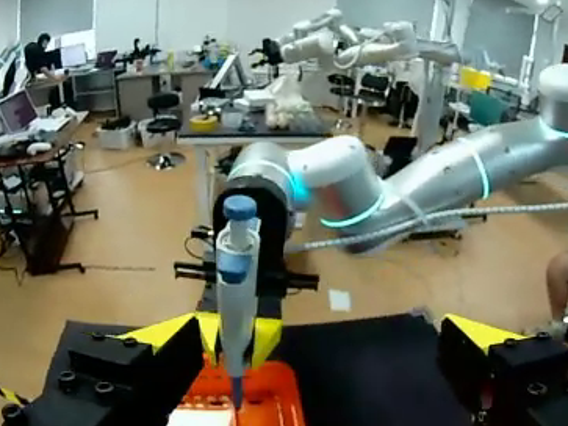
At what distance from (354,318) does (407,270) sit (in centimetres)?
51.8

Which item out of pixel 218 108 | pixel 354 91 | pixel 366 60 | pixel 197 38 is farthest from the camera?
pixel 197 38

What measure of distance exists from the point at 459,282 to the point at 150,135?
2965 millimetres

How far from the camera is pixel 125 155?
3054 millimetres

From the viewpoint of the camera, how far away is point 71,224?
2016mm

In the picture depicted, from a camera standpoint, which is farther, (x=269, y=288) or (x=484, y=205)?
(x=484, y=205)

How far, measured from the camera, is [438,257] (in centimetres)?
193.2

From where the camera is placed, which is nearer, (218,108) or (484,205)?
(218,108)

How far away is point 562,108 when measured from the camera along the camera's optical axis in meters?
0.332

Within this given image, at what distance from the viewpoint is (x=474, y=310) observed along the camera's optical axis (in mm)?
1536

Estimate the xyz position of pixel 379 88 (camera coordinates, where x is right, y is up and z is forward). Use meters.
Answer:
(1.027, 1.361, 3.346)

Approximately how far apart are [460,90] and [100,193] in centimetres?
445.4

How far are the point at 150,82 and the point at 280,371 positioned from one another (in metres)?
3.479

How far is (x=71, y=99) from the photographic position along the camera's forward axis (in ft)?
13.244

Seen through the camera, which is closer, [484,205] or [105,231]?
[105,231]

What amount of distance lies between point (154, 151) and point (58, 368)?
3063 millimetres

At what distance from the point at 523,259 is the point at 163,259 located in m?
2.373

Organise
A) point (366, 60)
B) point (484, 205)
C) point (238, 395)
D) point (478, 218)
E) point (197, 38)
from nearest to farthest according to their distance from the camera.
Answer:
point (238, 395) < point (366, 60) < point (478, 218) < point (484, 205) < point (197, 38)

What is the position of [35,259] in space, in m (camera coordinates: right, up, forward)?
(-1.541, -0.299, 1.612)

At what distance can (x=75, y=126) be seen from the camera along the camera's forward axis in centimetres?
161.9

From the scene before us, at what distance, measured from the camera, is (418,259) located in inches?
75.33

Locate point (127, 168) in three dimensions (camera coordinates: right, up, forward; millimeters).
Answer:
(-1457, 394, 2822)

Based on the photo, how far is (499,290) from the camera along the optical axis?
1653mm
